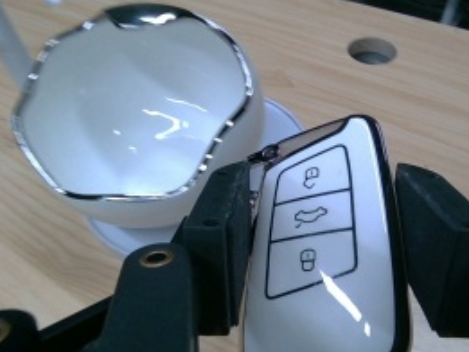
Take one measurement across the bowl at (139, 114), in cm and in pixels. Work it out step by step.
True size ≈ 12.6 cm
Edges: (51, 189), (223, 29)
Apparent size = √((223 - 51)² + (189 - 29)²) = 235 px
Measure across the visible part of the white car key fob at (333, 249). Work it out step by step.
True size ≈ 3.5 cm
Edges: (254, 249), (399, 249)
Apparent size = 399 - 254 = 145 px
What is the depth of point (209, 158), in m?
0.193
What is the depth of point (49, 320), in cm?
22.7
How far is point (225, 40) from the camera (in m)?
0.222
